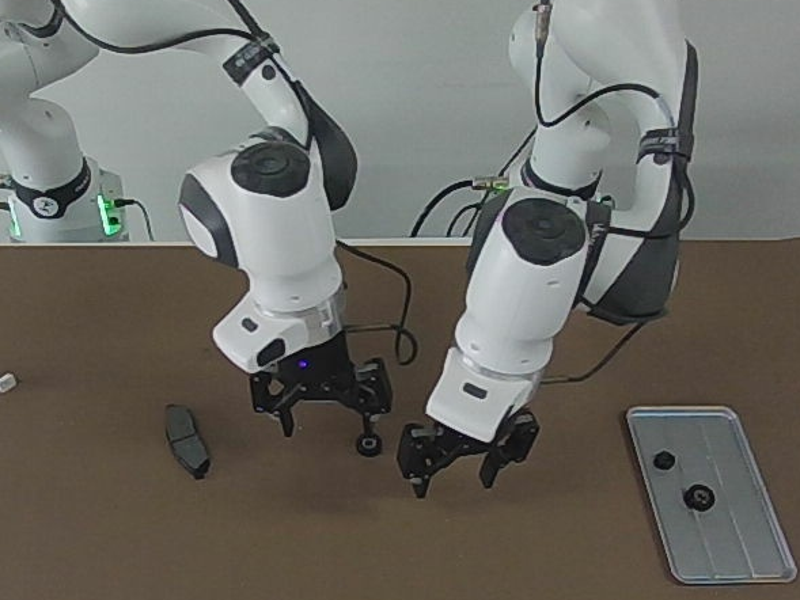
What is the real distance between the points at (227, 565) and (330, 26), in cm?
116.8
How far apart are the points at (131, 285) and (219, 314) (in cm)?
13.9
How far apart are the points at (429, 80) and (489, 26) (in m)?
0.16
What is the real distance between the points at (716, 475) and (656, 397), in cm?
12.7
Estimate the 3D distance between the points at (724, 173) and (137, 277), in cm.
151.7
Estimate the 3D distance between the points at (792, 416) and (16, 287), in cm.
105.8
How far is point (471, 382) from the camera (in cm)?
73.7
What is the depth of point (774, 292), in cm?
119.9
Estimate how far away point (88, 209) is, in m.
1.33
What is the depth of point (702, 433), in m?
1.05
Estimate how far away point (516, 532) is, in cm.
97.0
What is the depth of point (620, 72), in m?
0.75
